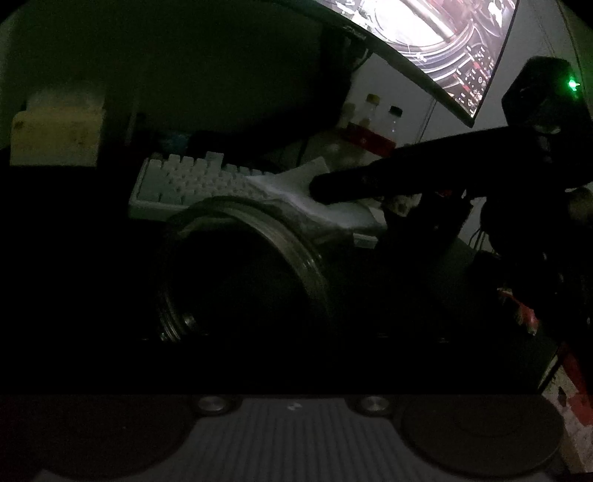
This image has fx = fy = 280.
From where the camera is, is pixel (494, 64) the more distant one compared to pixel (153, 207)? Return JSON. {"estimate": true}
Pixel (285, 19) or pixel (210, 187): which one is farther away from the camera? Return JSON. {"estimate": "pixel (285, 19)"}
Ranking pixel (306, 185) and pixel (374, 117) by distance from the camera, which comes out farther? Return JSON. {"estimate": "pixel (374, 117)"}
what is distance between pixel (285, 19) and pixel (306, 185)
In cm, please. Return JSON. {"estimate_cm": 46.5}
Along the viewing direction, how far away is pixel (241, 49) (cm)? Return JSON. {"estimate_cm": 41.1}
